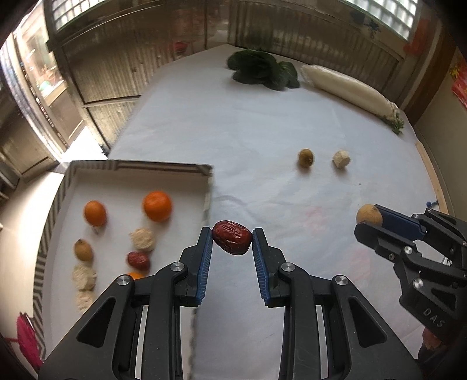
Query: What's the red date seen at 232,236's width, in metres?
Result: about 0.026 m
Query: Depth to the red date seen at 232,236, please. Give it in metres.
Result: about 0.112 m
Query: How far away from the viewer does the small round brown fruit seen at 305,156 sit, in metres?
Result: about 0.226 m
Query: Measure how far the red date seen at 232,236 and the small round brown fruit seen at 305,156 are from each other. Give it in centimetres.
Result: about 17.0 cm
